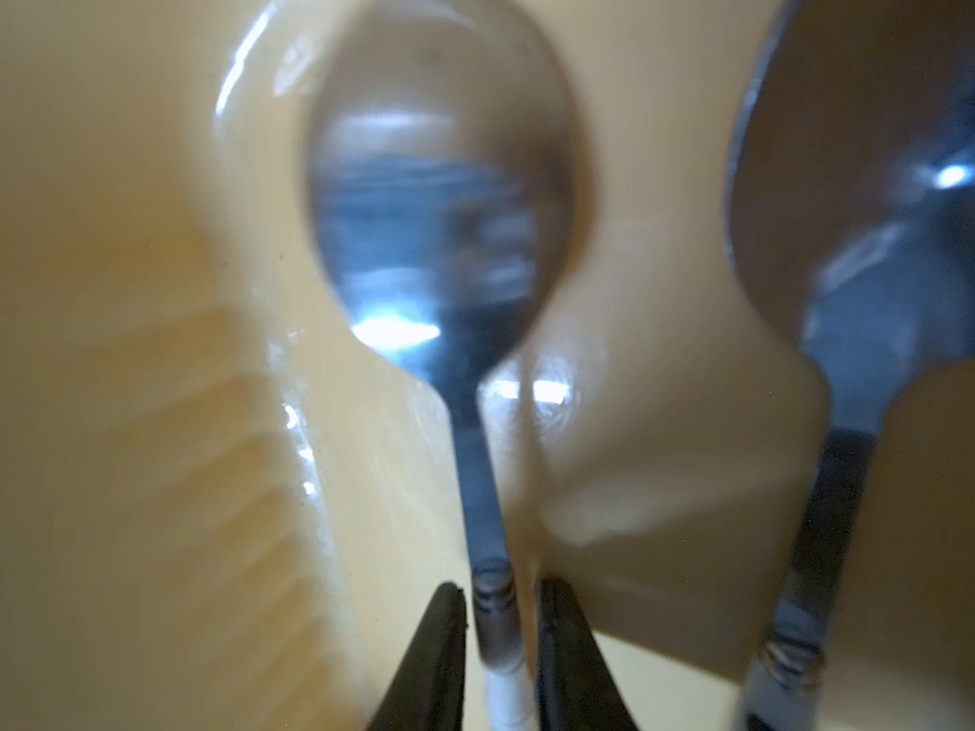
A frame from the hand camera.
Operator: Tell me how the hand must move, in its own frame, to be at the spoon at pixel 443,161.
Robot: left: 0.9 centimeters, then up: 8.0 centimeters, then forward: 1.1 centimeters
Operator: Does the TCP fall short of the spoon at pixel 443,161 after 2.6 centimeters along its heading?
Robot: nope
